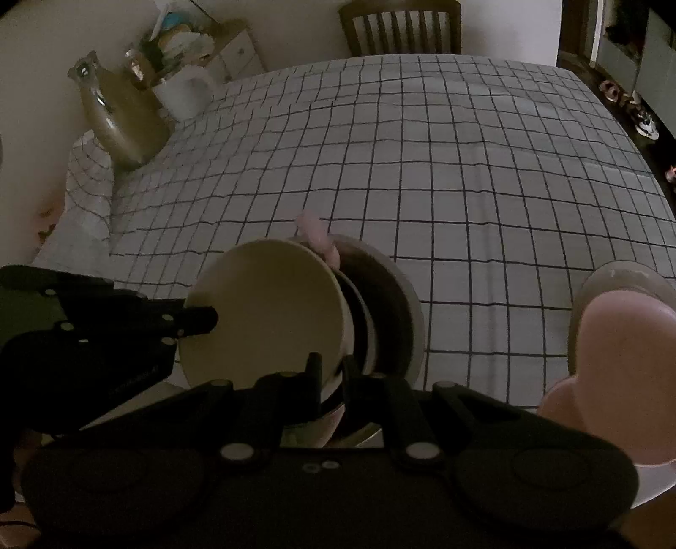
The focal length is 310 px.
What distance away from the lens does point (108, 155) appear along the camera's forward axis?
0.568m

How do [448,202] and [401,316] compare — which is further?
[448,202]

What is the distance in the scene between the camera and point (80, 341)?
9.8 centimetres

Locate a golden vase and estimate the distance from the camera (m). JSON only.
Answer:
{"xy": [122, 126], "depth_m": 0.468}

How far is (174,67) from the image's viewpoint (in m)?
0.477

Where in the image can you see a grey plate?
[620, 275]

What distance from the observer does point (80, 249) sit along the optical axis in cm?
44.1

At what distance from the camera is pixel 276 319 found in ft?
0.615

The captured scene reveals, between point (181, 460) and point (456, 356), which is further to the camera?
point (456, 356)

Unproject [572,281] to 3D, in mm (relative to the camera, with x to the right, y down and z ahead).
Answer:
(248, -6, 254)

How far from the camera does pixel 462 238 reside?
0.306 m

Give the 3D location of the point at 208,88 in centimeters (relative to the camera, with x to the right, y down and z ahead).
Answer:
(-26.5, -43.1, 54.2)

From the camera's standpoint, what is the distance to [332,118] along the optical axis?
44.7 centimetres

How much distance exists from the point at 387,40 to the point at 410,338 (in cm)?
124.4

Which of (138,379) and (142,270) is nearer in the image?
(138,379)

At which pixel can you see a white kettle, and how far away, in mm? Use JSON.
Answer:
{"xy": [186, 95], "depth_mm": 523}

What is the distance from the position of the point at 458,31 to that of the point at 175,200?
1135 millimetres

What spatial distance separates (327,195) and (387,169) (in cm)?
8.2

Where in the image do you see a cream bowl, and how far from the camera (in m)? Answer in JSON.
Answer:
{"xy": [265, 309], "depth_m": 0.190}

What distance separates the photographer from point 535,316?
251mm

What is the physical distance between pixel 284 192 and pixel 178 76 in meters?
0.408
